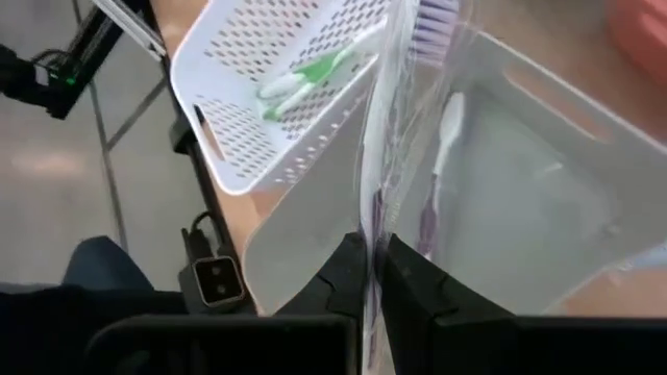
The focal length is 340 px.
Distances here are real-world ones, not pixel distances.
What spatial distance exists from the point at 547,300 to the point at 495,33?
181 millimetres

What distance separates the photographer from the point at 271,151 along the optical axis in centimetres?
30.9

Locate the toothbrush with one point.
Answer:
[388, 124]

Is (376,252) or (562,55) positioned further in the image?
(562,55)

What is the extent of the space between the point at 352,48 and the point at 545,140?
0.147 meters

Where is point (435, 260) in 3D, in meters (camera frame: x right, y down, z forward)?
(0.070, 0.050, 0.235)

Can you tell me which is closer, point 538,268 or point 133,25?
point 538,268

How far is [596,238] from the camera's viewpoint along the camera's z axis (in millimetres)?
192

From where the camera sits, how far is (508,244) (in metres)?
0.216

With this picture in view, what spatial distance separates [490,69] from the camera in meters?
0.222

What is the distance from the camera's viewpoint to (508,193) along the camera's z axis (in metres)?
0.219

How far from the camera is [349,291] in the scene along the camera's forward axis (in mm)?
67

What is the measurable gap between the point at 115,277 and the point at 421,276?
1183 mm

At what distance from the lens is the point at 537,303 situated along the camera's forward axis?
203 millimetres

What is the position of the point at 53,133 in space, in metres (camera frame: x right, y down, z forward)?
(-2.127, -0.423, 2.517)

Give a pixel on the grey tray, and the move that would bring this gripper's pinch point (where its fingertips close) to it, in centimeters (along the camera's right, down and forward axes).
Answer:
[521,198], offset (10.9, -1.3, 10.6)

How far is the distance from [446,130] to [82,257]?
49.43 inches

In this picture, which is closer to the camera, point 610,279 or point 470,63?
point 610,279

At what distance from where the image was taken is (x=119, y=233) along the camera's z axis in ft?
6.221
